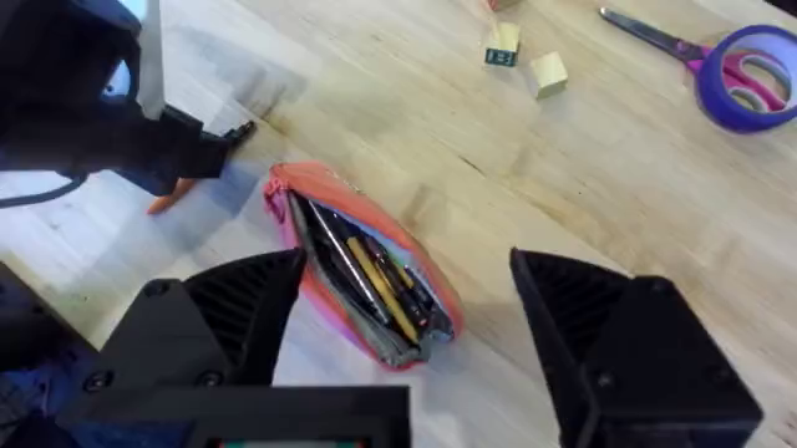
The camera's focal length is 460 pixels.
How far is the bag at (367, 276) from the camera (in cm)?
39.8
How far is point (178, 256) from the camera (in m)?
0.472
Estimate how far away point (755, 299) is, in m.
0.415
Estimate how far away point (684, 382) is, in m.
0.105
